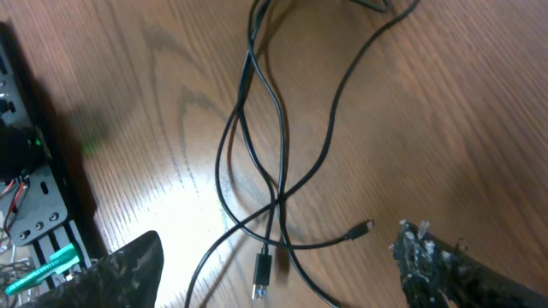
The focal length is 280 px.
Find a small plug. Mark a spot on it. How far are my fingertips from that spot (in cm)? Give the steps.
Where the fingertips would meet: at (270, 254), depth ≈ 9.5 cm
Small plug: at (360, 230), depth ≈ 28.7 cm
Ahead = object depth - fingertip depth = 28.7 - 9.5 = 19.2 cm
Right of the fingertips ≈ 9.3 cm
Down from the fingertips ≈ 4.6 cm
Distance = sqrt(ahead^2 + right^2 + down^2) = sqrt(19.2^2 + 9.3^2 + 4.6^2) = 21.8 cm
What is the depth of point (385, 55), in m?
0.31
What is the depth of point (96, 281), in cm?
6.3
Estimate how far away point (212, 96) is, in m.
0.33
